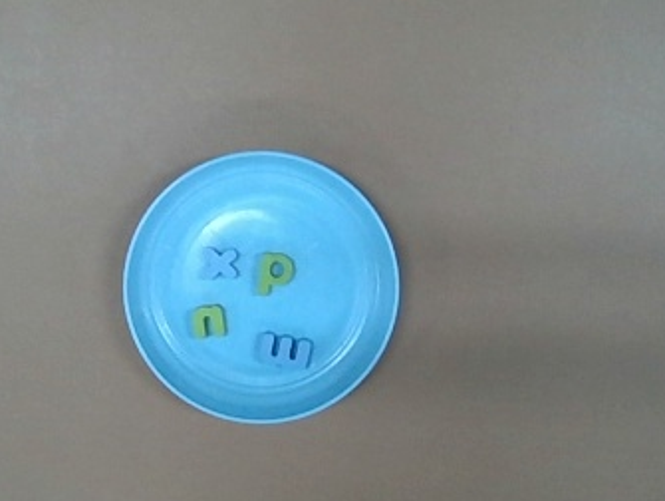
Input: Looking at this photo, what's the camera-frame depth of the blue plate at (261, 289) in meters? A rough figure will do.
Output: 0.58 meters
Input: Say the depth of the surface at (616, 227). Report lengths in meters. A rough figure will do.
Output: 0.60 meters
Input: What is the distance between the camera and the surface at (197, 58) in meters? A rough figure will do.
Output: 0.56 meters
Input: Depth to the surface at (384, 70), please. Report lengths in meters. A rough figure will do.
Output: 0.57 meters
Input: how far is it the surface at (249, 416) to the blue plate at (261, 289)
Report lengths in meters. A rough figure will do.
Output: 0.09 meters
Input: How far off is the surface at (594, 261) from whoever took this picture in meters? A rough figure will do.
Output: 0.60 meters
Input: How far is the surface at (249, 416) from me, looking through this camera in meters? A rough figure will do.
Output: 0.57 meters
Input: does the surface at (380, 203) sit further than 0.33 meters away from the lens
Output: yes
